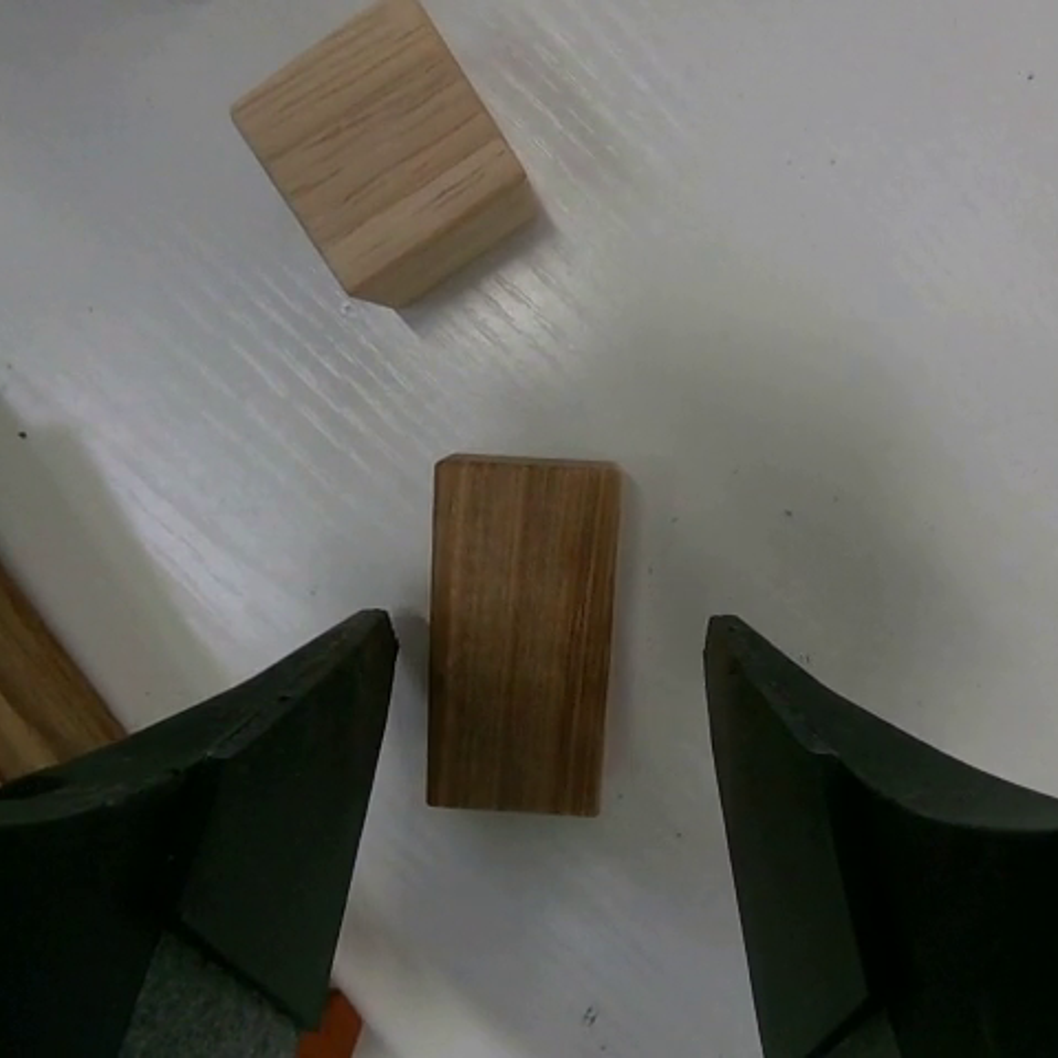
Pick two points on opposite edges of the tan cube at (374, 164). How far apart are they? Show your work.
Physical size: about 2.9 cm
Endpoints: (296, 216), (479, 97)
Size in pixels = sqrt((479 - 296)^2 + (216 - 97)^2) = 218 px
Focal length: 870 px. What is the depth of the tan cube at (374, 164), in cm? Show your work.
Distance = focal length * physical size / size in pixels = 870 * 2.9 / 218 = 11.6 cm
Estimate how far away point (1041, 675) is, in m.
0.155
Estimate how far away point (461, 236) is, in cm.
12.3
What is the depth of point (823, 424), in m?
0.149
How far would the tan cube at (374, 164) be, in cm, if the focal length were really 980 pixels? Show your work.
Distance = focal length * physical size / size in pixels = 980 * 2.9 / 218 = 13.0 cm
